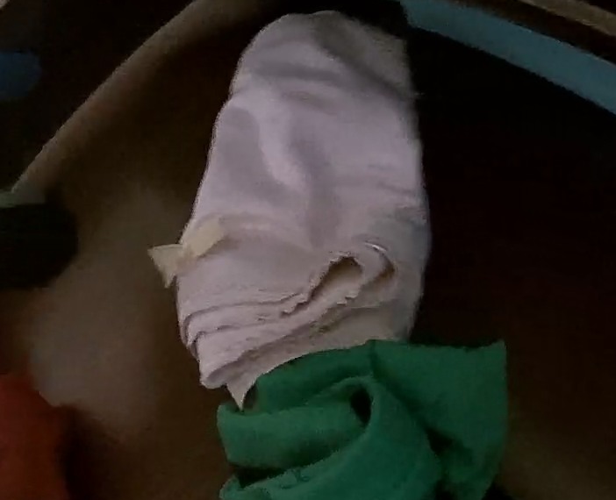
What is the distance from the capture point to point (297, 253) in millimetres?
120

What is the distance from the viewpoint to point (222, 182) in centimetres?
13.4

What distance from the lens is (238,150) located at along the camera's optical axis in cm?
13.7

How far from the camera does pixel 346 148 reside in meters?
0.13

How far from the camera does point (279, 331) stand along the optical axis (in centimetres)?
11.3

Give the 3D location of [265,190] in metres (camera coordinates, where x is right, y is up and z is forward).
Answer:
(-0.010, 0.014, 0.129)

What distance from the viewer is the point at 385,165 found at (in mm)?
128

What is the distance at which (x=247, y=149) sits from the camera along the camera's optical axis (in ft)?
0.45

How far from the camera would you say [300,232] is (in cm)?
12.2

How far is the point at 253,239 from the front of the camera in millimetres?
125
